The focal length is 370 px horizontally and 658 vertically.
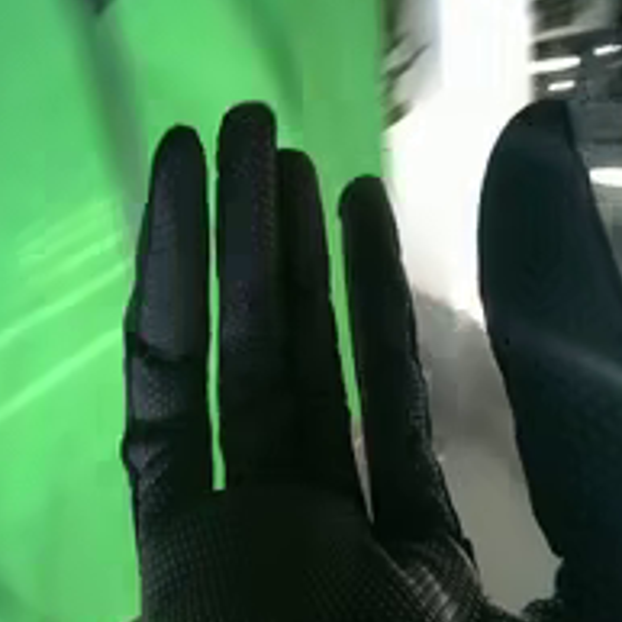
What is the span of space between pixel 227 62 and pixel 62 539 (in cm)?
91.3

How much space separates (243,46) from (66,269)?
61.3cm

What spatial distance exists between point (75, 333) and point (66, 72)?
1.258ft

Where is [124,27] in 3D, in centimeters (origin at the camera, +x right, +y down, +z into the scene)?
(-50.1, -42.7, 95.6)

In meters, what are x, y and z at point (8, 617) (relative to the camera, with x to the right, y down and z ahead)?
(-0.832, 0.473, 0.985)

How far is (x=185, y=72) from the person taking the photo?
1045mm

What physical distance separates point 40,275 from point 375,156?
3.497 feet

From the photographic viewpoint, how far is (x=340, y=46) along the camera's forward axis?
1208 mm

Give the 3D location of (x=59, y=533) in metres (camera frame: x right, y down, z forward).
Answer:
(-0.711, 0.354, 1.014)

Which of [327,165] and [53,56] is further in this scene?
[327,165]

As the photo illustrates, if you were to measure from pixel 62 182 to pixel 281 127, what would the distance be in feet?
2.052

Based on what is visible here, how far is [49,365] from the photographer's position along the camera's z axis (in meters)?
0.953

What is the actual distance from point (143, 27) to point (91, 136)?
21.8 cm

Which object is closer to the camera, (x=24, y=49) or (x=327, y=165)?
(x=24, y=49)

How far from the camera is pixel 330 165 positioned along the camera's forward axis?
1.274 meters

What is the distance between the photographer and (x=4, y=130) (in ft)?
2.806

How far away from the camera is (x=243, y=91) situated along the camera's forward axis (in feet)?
3.707

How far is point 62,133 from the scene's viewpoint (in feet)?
3.008

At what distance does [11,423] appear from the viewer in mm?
925

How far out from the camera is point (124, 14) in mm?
952
